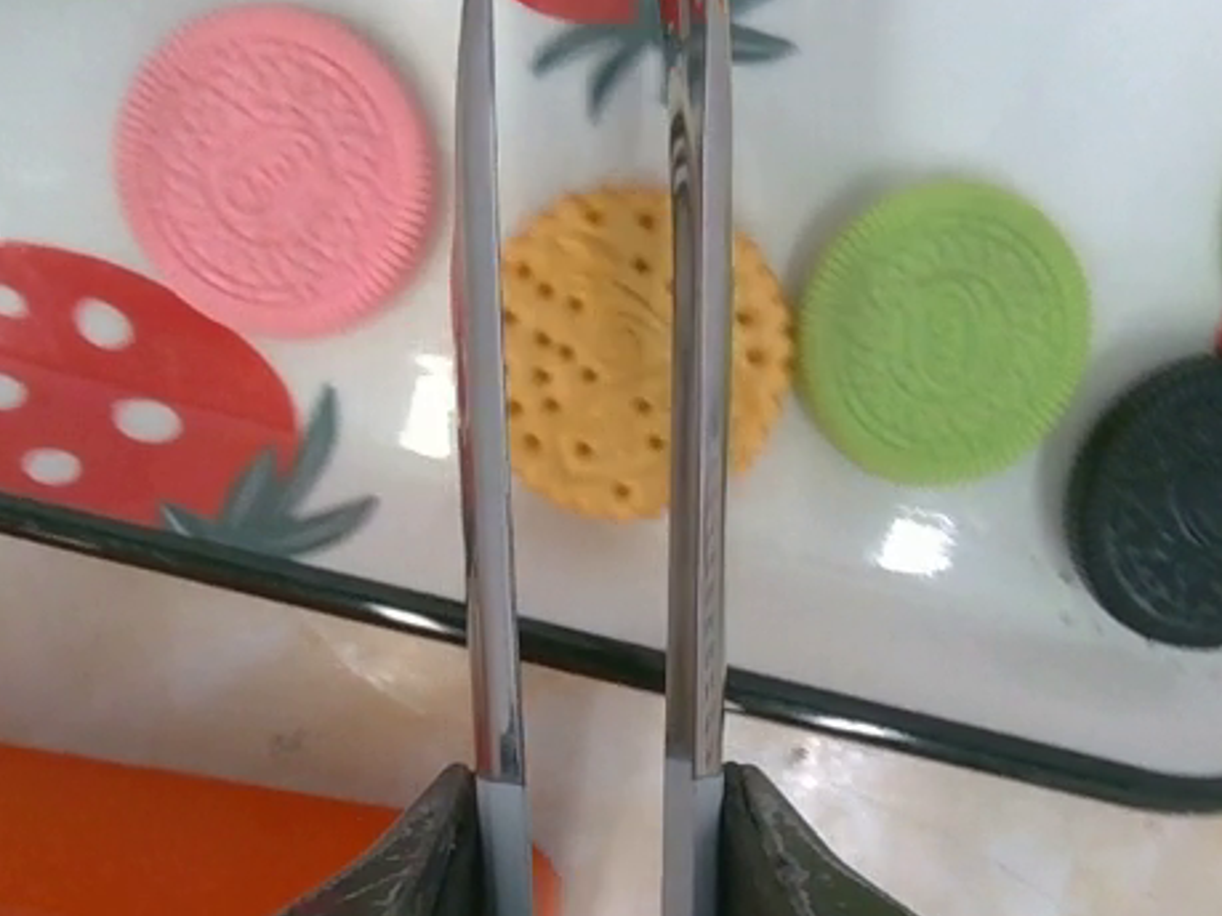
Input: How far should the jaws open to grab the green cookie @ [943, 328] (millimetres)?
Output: 44 mm
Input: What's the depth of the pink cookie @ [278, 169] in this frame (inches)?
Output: 6.5 in
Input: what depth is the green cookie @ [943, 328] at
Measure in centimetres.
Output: 17.2 cm
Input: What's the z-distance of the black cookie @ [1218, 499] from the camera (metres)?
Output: 0.175 m
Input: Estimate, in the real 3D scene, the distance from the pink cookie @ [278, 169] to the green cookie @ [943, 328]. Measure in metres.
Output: 0.100 m
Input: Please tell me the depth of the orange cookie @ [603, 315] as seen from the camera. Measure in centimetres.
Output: 16.7 cm
